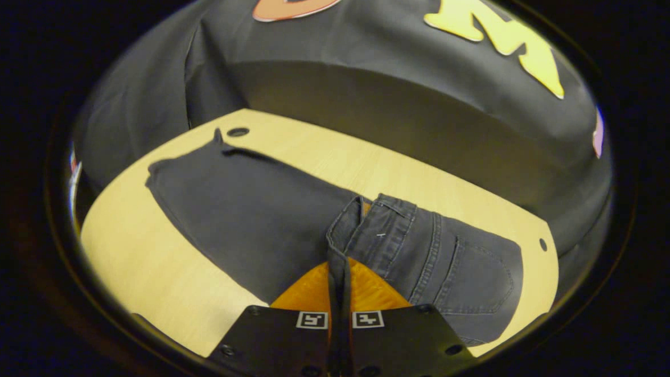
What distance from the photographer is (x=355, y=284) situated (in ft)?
0.344

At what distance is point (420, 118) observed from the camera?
308 millimetres

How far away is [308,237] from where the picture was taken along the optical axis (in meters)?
0.190

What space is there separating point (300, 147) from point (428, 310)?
0.336 metres

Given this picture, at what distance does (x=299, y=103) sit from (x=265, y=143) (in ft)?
0.429

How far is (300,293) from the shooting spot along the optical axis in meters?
0.095

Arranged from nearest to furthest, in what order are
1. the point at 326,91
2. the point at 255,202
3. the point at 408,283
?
1. the point at 408,283
2. the point at 255,202
3. the point at 326,91

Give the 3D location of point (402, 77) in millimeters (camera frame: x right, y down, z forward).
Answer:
(123, -230, 261)

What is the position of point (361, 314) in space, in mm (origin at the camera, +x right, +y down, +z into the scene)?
(13, 70, 68)

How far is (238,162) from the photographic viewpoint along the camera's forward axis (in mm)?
260

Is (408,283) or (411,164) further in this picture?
(411,164)

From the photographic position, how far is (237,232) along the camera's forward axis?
0.587 ft

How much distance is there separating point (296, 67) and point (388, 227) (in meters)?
0.363

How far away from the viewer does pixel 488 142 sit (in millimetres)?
271

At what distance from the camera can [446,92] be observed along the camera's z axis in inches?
9.67

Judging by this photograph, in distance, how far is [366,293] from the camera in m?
0.095

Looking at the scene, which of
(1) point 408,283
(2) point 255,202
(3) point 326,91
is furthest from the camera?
(3) point 326,91

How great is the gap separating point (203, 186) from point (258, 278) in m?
0.167

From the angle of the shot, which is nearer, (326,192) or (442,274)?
(442,274)

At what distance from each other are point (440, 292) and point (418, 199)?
0.174m

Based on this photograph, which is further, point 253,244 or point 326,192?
point 326,192

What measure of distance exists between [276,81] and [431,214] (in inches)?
16.15

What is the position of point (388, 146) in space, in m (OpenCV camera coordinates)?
(0.121, -0.107, 0.391)
